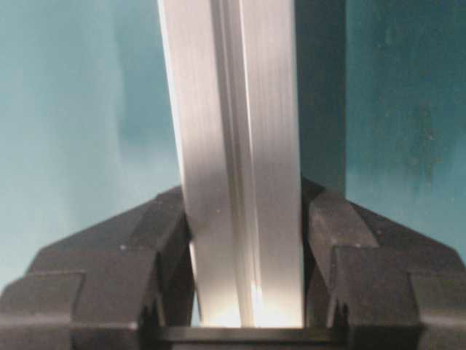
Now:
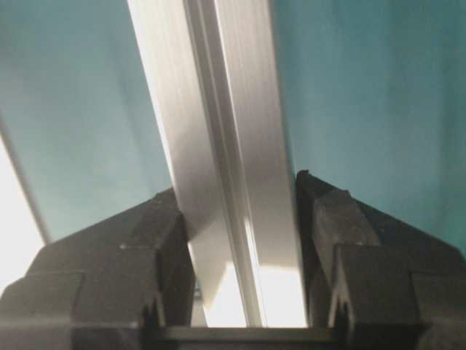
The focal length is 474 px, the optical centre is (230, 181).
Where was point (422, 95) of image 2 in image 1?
out of view
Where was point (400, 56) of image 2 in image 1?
out of view
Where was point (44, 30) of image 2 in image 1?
out of view
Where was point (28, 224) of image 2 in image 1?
out of view
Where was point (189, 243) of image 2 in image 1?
moved
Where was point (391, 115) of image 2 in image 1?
out of view
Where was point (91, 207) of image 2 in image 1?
out of view
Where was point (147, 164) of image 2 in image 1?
out of view
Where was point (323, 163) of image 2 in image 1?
out of view
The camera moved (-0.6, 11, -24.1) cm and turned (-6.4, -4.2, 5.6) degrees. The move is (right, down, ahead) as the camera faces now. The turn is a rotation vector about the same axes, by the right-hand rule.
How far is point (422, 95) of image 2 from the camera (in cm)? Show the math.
Same point in image 1: out of view, so can't triangulate
Depth: about 42.8 cm
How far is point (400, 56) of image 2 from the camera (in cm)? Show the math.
Same point in image 1: out of view, so can't triangulate
Depth: about 41.5 cm
